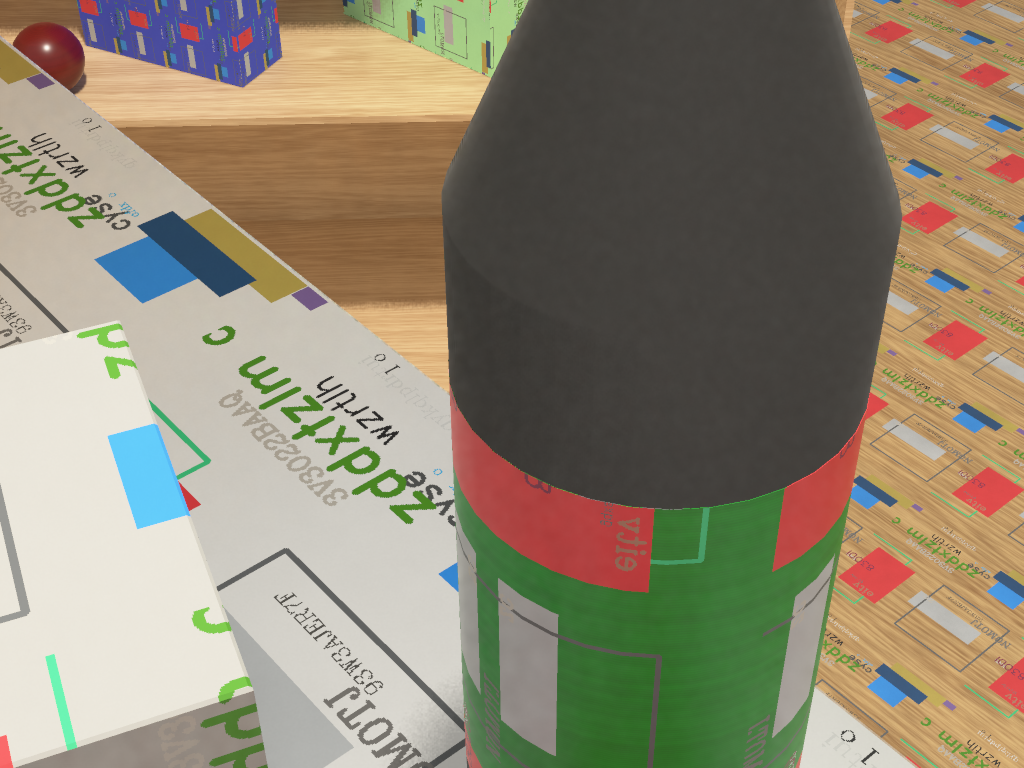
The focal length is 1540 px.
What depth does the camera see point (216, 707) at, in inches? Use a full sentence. The estimated depth of point (216, 707) from the camera is 12.1 inches.
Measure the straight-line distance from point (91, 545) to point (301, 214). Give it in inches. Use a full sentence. Going straight from point (91, 545) to point (301, 214) covers 50.2 inches.
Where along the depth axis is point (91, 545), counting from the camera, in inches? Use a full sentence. Seen from the camera, point (91, 545) lies at a depth of 13.4 inches.
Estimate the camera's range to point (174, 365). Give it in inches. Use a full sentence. Along the camera's viewing axis, point (174, 365) is 20.3 inches out.
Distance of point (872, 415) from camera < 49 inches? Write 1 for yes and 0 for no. 0
